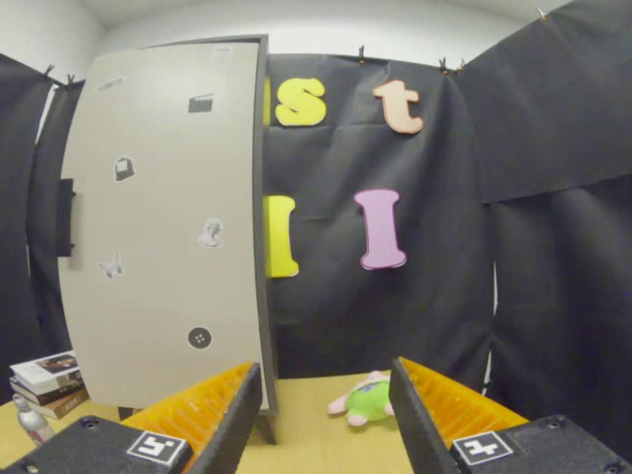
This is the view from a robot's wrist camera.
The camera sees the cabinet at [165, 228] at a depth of 0.462 meters.
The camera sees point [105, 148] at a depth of 0.447 meters.
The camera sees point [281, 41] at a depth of 1.129 meters.
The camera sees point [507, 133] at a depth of 0.847 meters.
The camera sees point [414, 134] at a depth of 1.066 meters.
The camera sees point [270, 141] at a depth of 1.048 meters.
